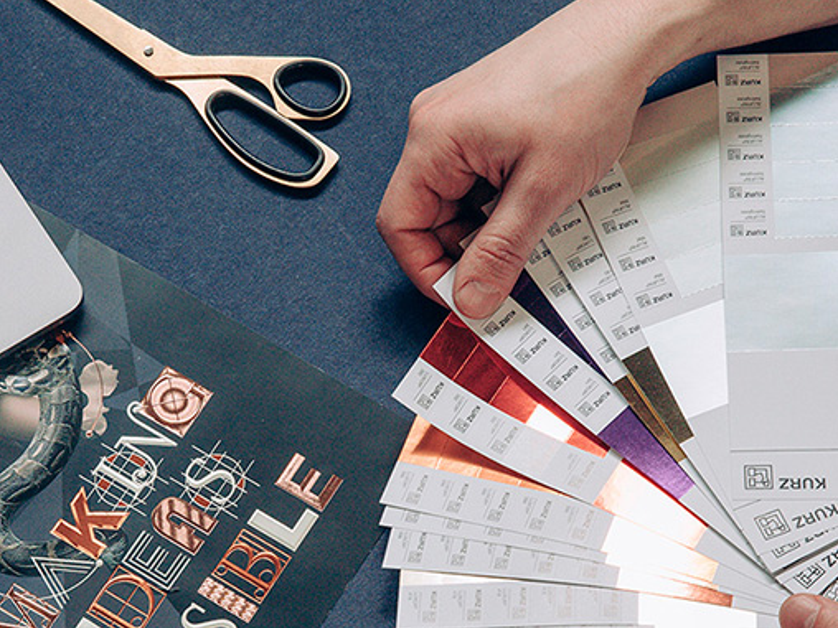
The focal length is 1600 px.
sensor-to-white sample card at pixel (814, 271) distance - 69.7 centimeters
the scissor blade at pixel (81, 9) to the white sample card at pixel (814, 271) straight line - 35.5 centimeters
